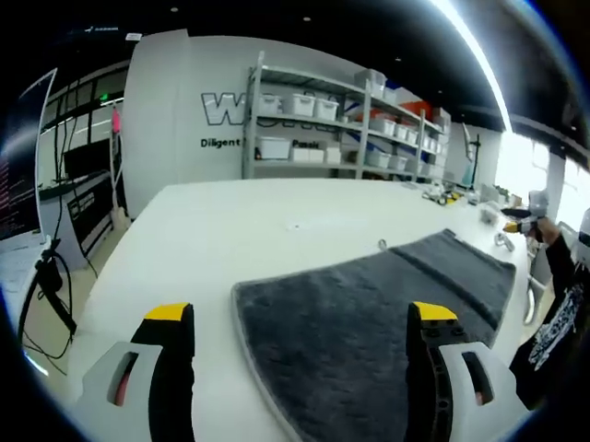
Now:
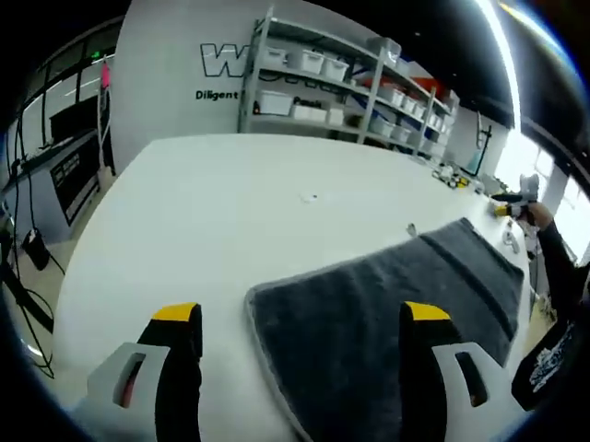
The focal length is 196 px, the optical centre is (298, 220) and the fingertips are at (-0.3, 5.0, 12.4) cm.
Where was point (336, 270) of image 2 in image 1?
[303, 274]
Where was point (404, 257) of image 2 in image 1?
[367, 265]
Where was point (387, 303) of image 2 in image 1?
[343, 296]
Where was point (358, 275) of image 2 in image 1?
[320, 278]
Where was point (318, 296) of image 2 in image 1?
[288, 293]
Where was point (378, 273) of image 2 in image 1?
[338, 276]
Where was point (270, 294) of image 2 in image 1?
[251, 289]
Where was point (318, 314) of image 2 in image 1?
[288, 306]
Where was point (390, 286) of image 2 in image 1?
[349, 285]
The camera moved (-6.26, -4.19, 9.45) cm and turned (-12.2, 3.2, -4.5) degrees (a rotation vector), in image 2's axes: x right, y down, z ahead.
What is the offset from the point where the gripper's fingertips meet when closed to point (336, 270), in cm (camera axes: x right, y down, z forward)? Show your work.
In image 1: (303, 274)
Lens distortion: small
Corrected for the turn = (303, 274) rotated by (12.2, -3.2, 4.5) degrees = (290, 231)
Disparity in x = 290 − 336 = -46 px
Pixels from centre = 290 − 298 = -8 px
Depth = (focal length × move right − pixels from centre × move ahead) / disparity = (196 × (-6.26) − (-8) × 9.45) / (-46) = (-1226.96 − (-75.6)) / (-46) = -1151.36 / (-46) = 25.0 cm
Right of the camera ≈ 5.1 cm
Down from the camera ≈ 6.6 cm
From the fingertips = (right, down, depth) − fingertips = (5.1, 6.6, 25.0) − (-0.3, 5.0, 12.4) = (5.4, 1.6, 12.6) cm
Would closing now pinch that exact spot? no
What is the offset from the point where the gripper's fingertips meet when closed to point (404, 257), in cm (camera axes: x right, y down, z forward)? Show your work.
In image 1: (367, 265)
Lens distortion: too large to triangulate
Depth by eye ≈ 28.3 cm
Right of the camera ≈ 17.4 cm
Down from the camera ≈ 6.1 cm
From the fingertips = (right, down, depth) − fingertips = (17.4, 6.1, 28.3) − (-0.3, 5.0, 12.4) = (17.7, 1.1, 15.9) cm
Would closing now pinch that exact spot? no
